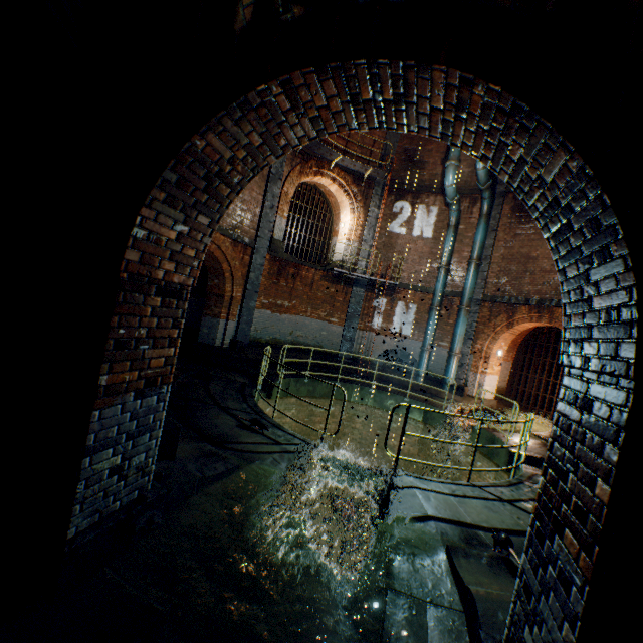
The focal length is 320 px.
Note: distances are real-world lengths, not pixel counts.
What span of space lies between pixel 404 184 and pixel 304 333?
29.7 feet

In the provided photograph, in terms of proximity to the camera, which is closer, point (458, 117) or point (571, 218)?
point (571, 218)

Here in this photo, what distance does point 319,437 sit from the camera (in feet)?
43.5

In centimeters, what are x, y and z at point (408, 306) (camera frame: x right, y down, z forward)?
(440, -74, 1628)

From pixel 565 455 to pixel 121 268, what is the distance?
3.28m

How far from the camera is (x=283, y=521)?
4090mm

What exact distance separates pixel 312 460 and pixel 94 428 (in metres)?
3.92

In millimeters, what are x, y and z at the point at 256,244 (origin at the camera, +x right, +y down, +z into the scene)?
(-2734, -3242, 13562)

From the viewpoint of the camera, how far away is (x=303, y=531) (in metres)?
3.98

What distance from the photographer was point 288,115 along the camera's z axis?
2.41 m

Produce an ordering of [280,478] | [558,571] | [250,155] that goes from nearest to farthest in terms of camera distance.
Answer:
[558,571], [250,155], [280,478]

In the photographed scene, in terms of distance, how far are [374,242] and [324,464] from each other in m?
12.6

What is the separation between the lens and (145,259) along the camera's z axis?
2.56 metres

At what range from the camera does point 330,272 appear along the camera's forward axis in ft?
53.0

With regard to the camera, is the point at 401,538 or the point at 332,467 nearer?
the point at 401,538

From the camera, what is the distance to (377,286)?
16375 mm

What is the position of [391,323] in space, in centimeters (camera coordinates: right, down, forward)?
(357, 8, 1642)

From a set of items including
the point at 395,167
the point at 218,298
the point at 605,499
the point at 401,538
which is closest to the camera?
the point at 605,499

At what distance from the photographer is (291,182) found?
14.4m

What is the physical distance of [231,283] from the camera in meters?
13.1

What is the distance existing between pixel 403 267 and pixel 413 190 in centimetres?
394

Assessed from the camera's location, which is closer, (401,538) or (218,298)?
(401,538)

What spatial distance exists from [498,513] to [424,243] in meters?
13.4
